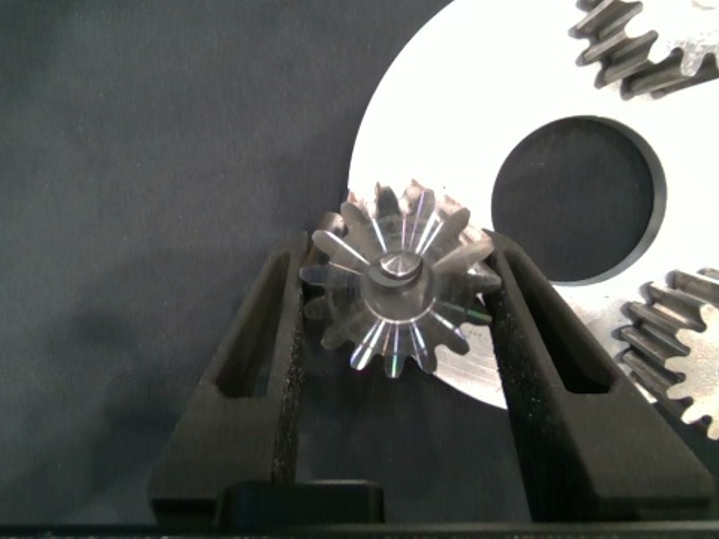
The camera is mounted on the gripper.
what's the gap in depth from the white disc seen at (460, 90) to the point at (400, 476)
[meters] Just the number.
Answer:
0.035
what's the gap in depth from the larger gear seen at (396, 279) to the point at (442, 373)
[meters] Just the number.
Answer:
0.059
what's the gap in depth from the point at (537, 361) to the point at (35, 235)
[meters] Just the number.
Answer:
0.085
